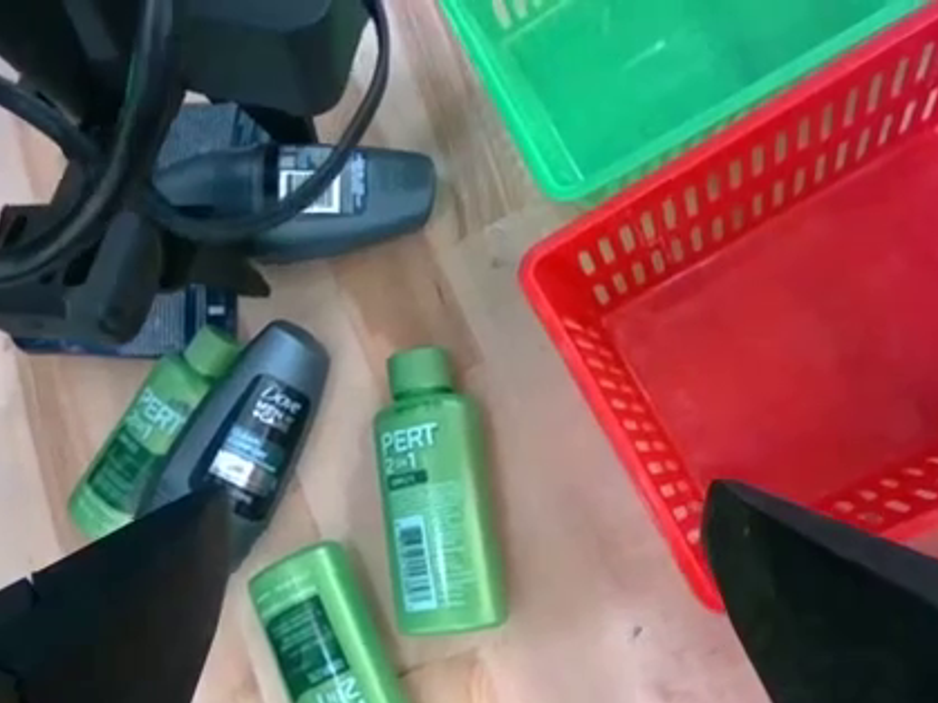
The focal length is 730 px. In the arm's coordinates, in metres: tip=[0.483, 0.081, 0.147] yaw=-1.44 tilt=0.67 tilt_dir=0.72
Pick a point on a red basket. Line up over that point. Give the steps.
Red basket: at (869, 336)
Going straight down, the gripper lands at: (629, 532)
Error right in the picture ≈ 0.077 m
Error up in the picture ≈ 0.061 m
Picture right, in the arm's axes = (cos(yaw), sin(yaw)) = (cos(-1.44), sin(-1.44)) = (0.130, -0.991)
Picture up, in the arm's axes = (-sin(yaw), cos(yaw)) = (0.991, 0.130)
Move = error right × picture right + error up × picture up = 0.077 × (0.130, -0.991) + 0.061 × (0.991, 0.130) = (0.070, -0.068) m
Target = tip + move = (0.483, 0.081) + (0.070, -0.068) = (0.553, 0.013) m
Length of the move = √(0.070² + (-0.068)²) = 0.098 m
Lined up before the move (within 0.02 m)? 0.098 ≥ 0.02, so no
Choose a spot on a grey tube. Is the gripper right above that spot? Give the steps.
Grey tube: at (254, 415)
Going straight down, the gripper lands at: (629, 532)
Error right in the picture ≈ -0.125 m
Error up in the picture ≈ 0.041 m
Picture right, in the arm's axes = (cos(yaw), sin(yaw)) = (cos(-1.44), sin(-1.44)) = (0.130, -0.991)
Picture up, in the arm's axes = (-sin(yaw), cos(yaw)) = (0.991, 0.130)
Move = error right × picture right + error up × picture up = -0.125 × (0.130, -0.991) + 0.041 × (0.991, 0.130) = (0.024, 0.129) m
Target = tip + move = (0.483, 0.081) + (0.024, 0.129) = (0.507, 0.210) m
Length of the move = √(0.024² + 0.129²) = 0.131 m
Lined up (within 0.02 m)? 0.131 ≥ 0.02, so no
